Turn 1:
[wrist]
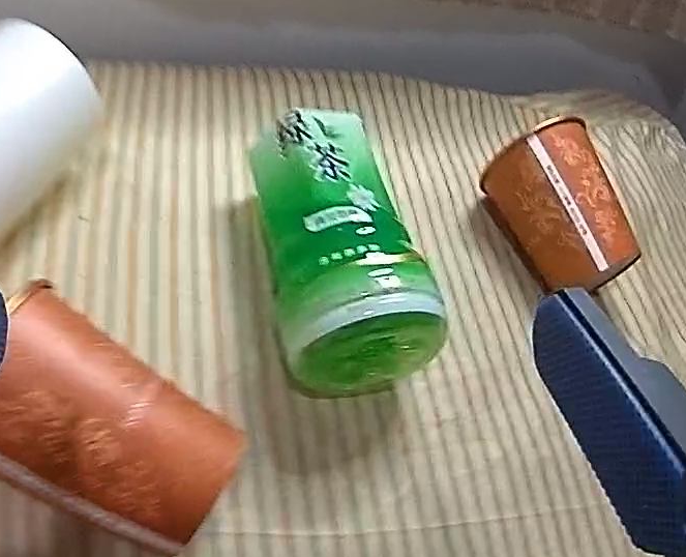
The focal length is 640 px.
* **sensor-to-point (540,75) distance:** 47.3 centimetres
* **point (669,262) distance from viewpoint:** 38.5 centimetres
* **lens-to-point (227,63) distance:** 38.3 centimetres
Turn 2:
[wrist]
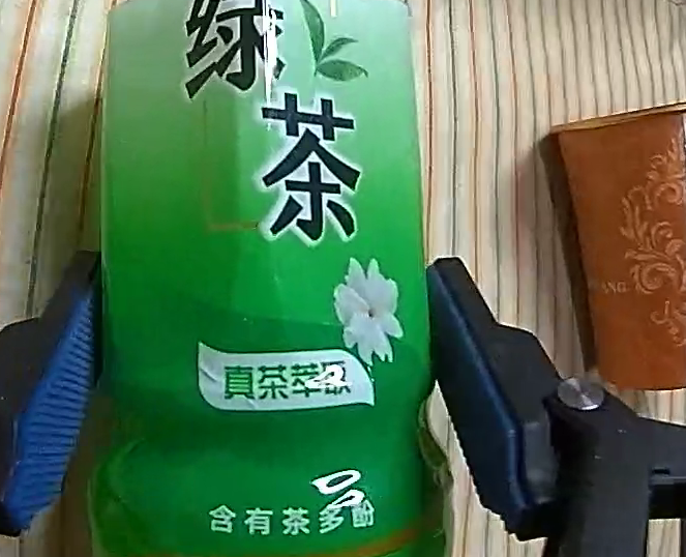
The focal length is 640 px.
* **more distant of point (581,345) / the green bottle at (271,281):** point (581,345)
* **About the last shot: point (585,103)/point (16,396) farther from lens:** point (585,103)
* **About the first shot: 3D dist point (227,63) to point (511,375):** 25.5 centimetres
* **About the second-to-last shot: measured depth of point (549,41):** 44.6 centimetres
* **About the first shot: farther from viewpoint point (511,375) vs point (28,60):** point (511,375)
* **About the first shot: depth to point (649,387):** 8.7 centimetres
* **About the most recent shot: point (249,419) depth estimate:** 8.6 centimetres
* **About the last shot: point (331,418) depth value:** 8.8 centimetres
